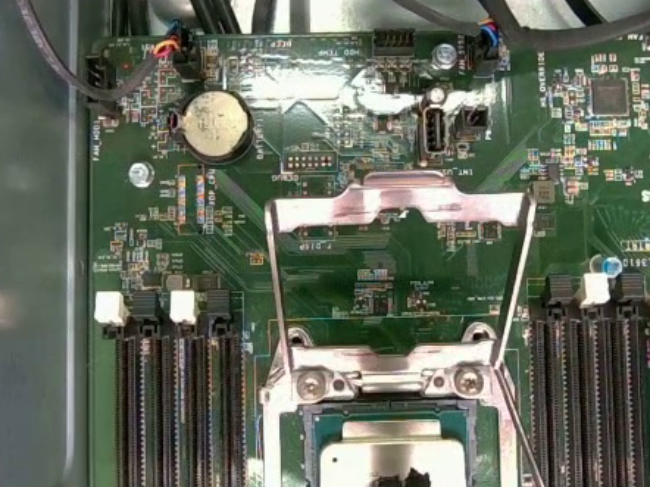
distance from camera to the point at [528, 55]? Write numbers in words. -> Eighteen centimetres
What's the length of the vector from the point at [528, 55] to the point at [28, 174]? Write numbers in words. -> Fifteen centimetres
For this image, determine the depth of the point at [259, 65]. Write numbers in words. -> Eighteen centimetres
